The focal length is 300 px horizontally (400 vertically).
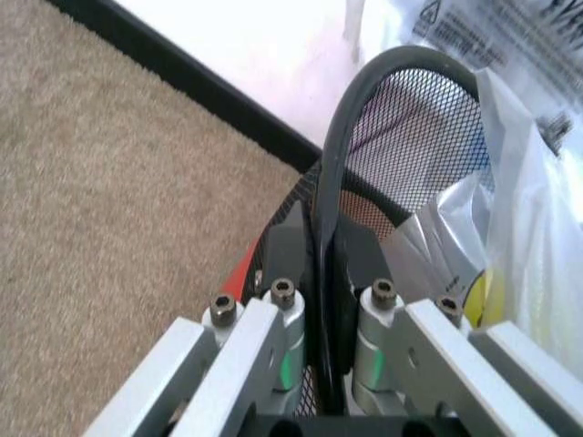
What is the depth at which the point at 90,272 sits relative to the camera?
0.952ft

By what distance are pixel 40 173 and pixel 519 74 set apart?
0.502 metres

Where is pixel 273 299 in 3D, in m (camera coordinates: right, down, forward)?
(-0.005, 0.018, 0.088)

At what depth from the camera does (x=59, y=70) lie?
1.140 feet

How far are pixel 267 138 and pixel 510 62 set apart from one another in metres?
0.300

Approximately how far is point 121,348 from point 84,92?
0.236 metres

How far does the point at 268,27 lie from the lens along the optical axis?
1.139 feet

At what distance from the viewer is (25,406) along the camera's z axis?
0.770 ft

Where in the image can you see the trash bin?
(400, 137)

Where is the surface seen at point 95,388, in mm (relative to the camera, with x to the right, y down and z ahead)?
(-173, 112, 260)

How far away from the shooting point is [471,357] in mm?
64

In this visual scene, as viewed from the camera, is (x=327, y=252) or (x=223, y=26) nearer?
(x=327, y=252)

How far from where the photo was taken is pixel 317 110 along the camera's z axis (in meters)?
0.408

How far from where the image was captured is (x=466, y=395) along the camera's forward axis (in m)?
0.058

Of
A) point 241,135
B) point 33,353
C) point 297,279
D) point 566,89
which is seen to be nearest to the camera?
point 297,279

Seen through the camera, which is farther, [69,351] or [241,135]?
[241,135]

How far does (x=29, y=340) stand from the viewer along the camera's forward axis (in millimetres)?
250

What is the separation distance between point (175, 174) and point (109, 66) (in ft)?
0.453
